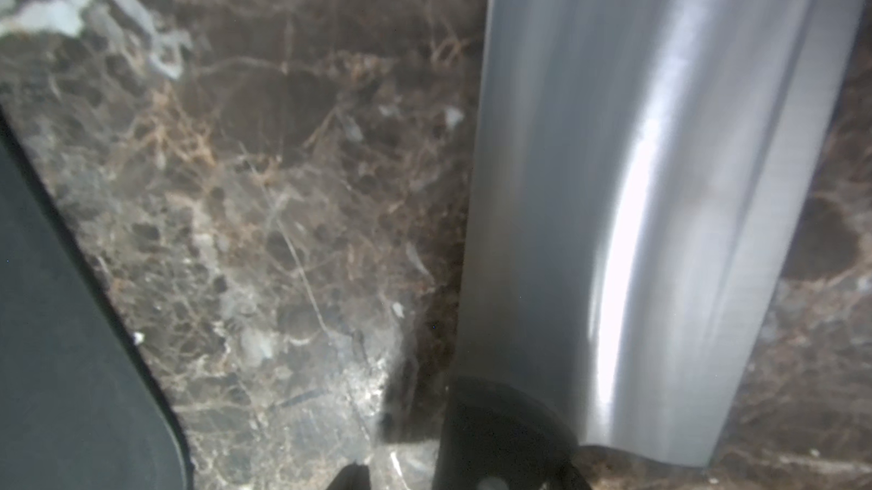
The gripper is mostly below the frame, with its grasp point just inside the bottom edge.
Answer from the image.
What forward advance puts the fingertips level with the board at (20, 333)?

Around 20 mm forward.

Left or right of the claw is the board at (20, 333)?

For the board at (20, 333), it's left.

